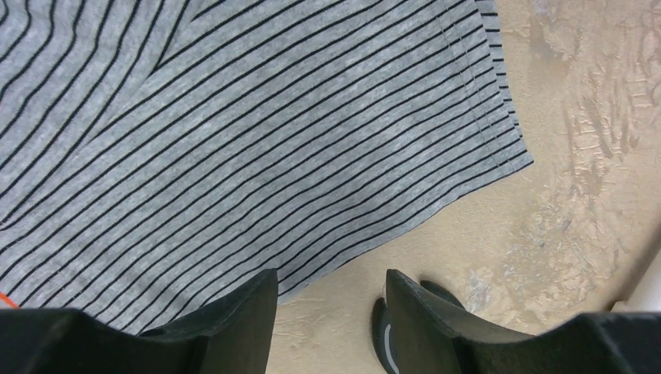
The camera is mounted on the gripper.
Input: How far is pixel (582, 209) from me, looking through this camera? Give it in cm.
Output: That's 19.2 centimeters.
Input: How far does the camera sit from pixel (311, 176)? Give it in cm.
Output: 15.7 centimeters from the camera.
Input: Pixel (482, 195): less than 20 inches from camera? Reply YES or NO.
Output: YES.
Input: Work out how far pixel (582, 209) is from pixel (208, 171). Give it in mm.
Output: The distance is about 203 millimeters.
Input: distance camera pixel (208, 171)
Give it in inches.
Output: Depth: 5.8 inches.
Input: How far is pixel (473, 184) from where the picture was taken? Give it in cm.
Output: I'd estimate 17.4 centimeters.
